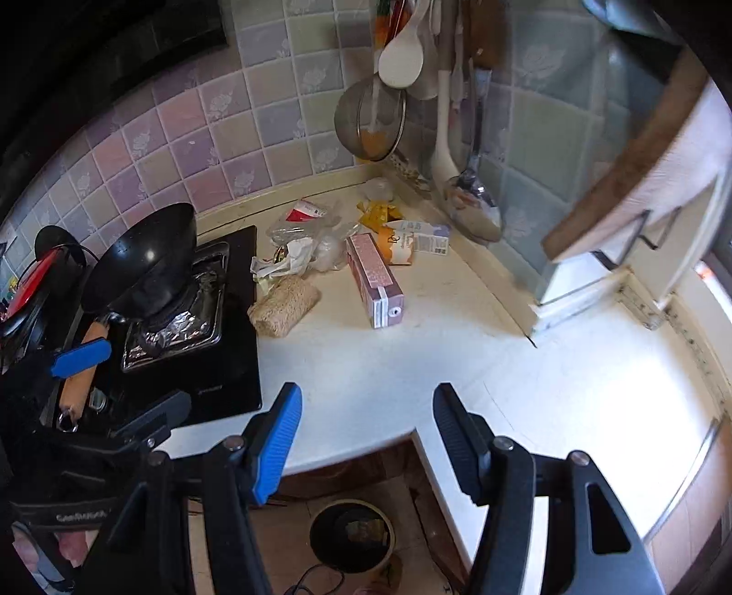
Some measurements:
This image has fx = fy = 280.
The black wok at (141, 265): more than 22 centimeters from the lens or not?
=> Yep
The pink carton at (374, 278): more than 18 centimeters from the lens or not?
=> Yep
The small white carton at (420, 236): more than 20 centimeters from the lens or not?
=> Yep
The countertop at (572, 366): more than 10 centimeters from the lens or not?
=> Yep
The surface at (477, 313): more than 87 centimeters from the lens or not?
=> Nope
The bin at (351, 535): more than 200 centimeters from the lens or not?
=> Nope
